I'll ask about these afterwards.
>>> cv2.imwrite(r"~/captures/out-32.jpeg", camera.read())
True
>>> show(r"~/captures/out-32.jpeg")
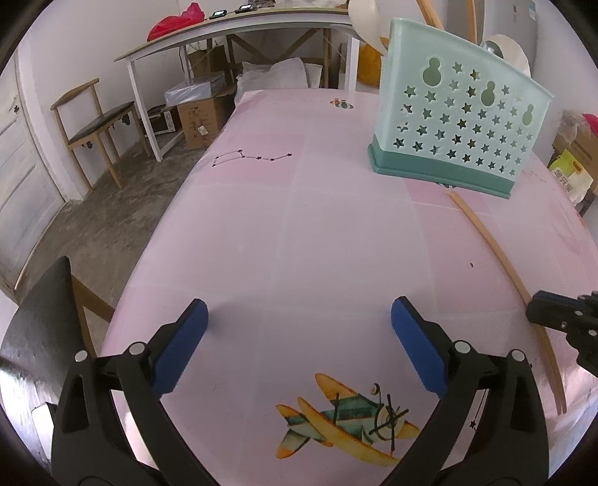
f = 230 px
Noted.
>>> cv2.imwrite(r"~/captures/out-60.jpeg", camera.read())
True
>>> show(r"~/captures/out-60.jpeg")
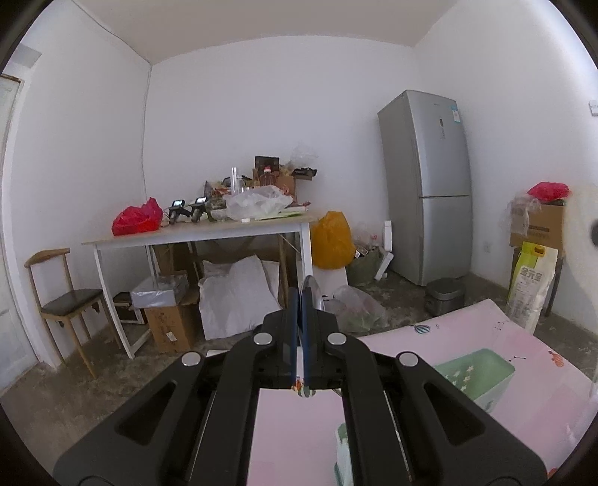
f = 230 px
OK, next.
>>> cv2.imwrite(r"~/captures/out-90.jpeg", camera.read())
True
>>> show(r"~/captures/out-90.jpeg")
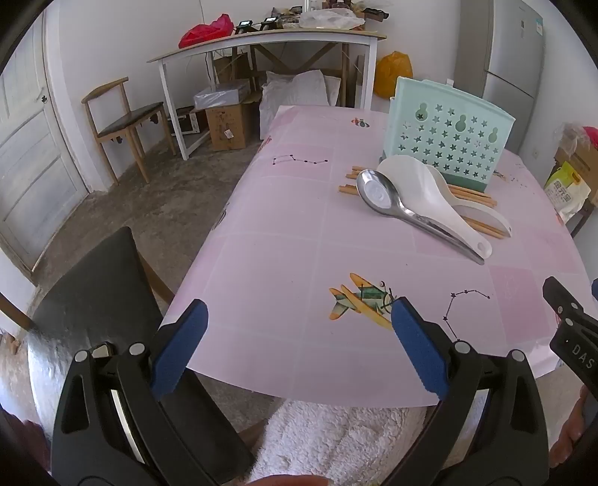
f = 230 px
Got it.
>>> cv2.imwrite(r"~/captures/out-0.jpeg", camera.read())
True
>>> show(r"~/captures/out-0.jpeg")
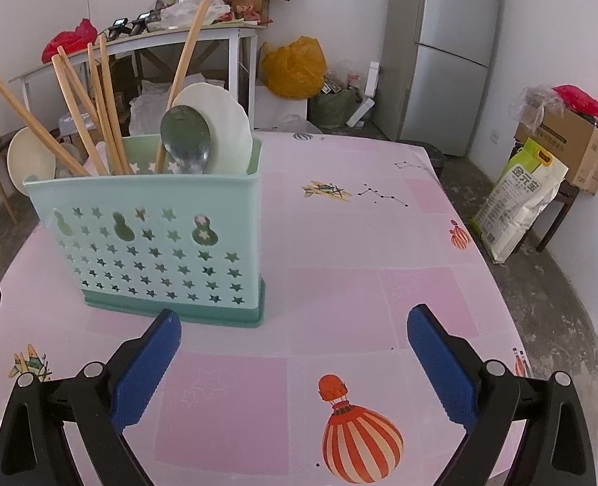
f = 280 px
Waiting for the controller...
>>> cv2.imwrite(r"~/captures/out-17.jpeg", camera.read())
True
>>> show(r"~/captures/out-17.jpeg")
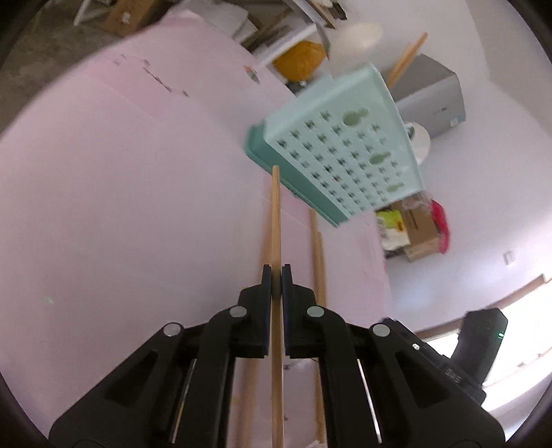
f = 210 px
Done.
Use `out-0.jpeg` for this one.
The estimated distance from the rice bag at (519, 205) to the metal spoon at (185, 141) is 1.19 meters.
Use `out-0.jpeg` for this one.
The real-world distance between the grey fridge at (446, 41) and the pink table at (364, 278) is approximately 1.76 meters.
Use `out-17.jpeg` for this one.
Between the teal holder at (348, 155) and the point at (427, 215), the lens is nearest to the teal holder at (348, 155).
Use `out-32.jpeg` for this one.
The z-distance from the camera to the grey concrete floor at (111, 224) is 0.83 meters.
